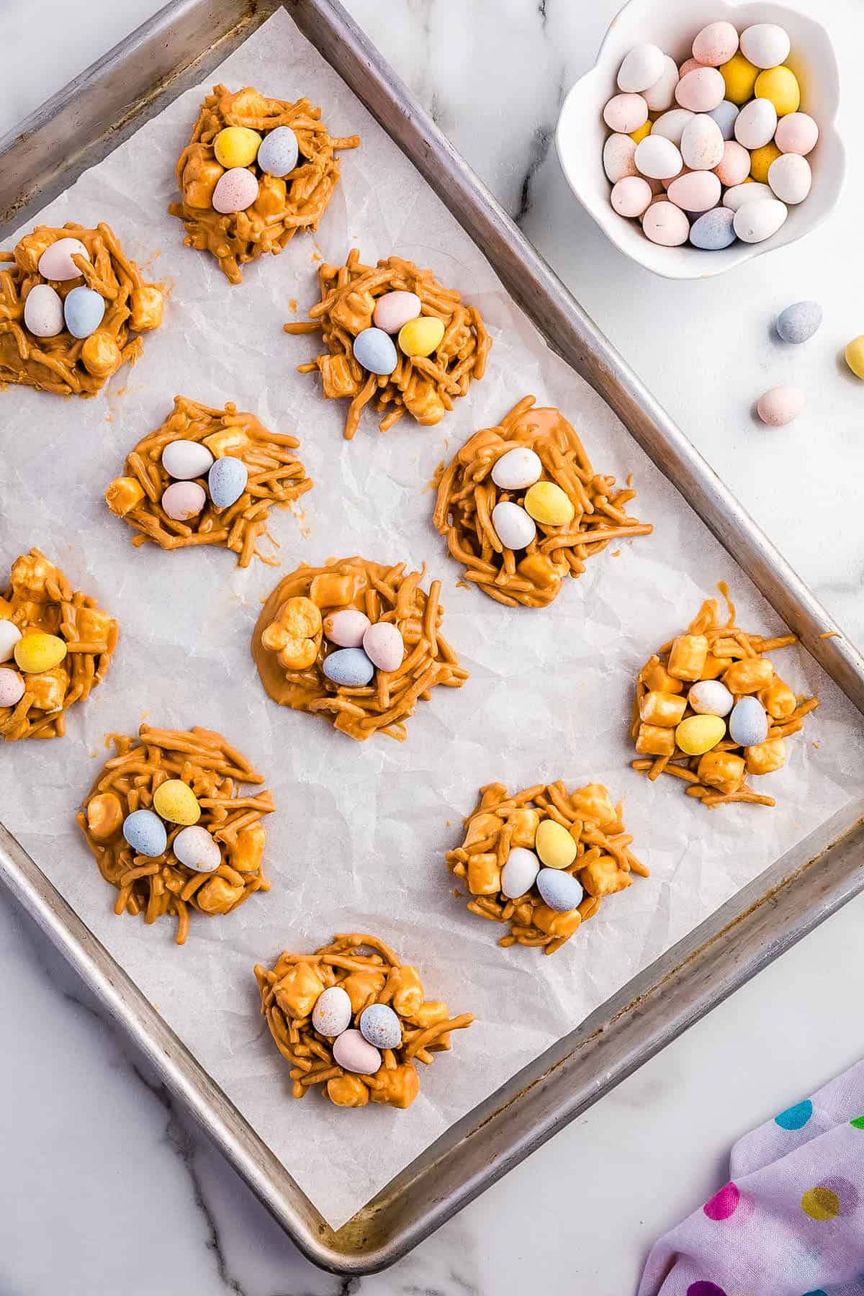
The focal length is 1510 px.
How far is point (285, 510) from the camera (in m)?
0.69
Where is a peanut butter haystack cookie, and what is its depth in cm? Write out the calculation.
Position in the image: (354, 1020)
Endpoints: (255, 971), (432, 1059)
Apparent span = √((432 − 255)² + (1059 − 971)²) = 198 px
Real span ≈ 8.6 cm
Depth = focal length × real span / apparent span = 1510 × 8.6 / 198 = 65.6 cm
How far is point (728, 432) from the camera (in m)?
0.70
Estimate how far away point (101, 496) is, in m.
0.69
